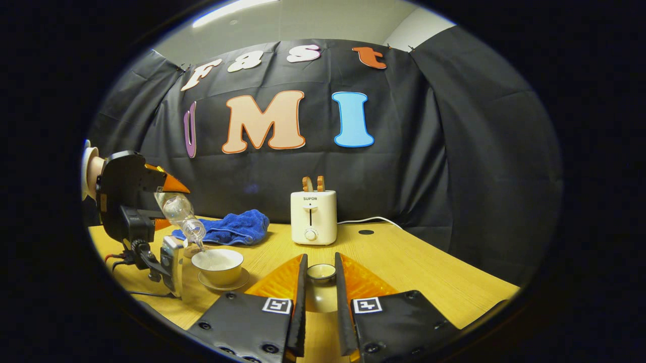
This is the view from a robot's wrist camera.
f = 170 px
camera to pixel (441, 232) distance pls 58.5 centimetres
camera to pixel (413, 87) distance pls 63.3 centimetres
camera to pixel (205, 100) distance pls 60.6 centimetres
camera to pixel (440, 258) distance pls 25.9 centimetres
camera to pixel (254, 166) distance pls 67.8 centimetres
camera to pixel (327, 135) distance pls 67.1 centimetres
